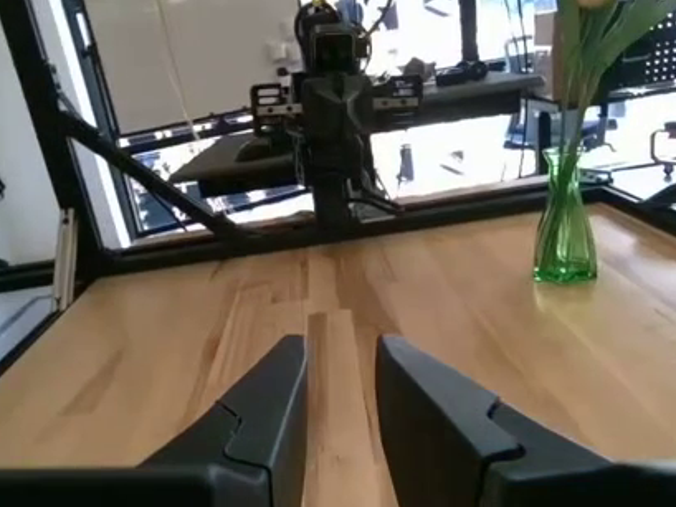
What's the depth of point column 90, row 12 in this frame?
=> ~3.006 metres.
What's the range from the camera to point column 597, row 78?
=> ~0.507 metres.
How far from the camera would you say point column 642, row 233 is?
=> ~0.652 metres.
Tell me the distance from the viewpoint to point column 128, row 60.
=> ~3.091 metres.
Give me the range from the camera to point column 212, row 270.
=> ~0.742 metres.
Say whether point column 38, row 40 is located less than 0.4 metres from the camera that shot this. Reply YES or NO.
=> NO.
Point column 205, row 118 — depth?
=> ~3.249 metres.
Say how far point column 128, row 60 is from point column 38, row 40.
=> ~2.699 metres.
